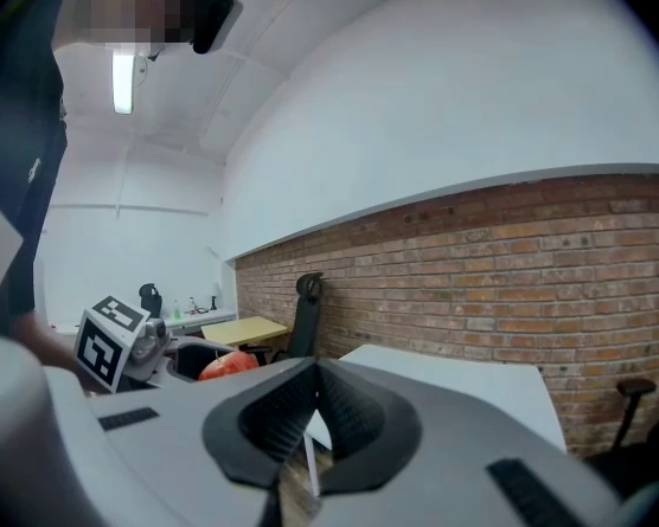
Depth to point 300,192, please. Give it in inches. 42.0
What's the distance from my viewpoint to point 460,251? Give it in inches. 23.9
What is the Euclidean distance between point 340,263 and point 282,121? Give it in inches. 50.5
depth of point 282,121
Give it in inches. 49.1
